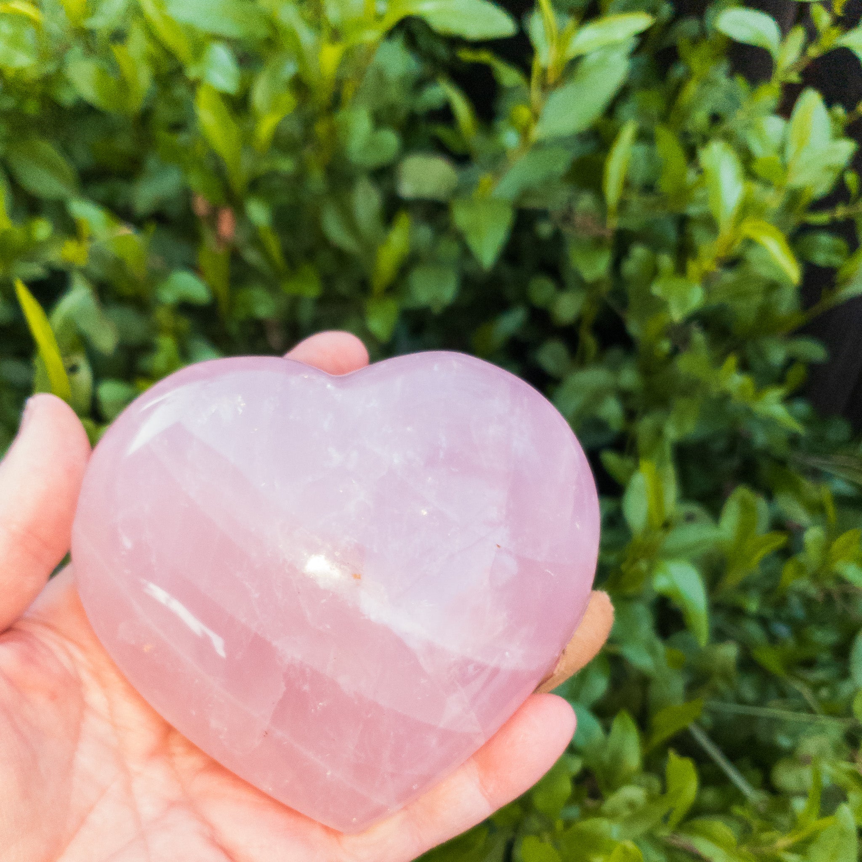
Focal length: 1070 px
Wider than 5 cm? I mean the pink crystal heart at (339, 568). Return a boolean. True
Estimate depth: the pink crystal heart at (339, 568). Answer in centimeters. Approximately 23.2 cm.
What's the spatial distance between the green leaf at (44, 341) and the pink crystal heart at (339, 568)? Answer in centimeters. Approximately 9.0 cm.
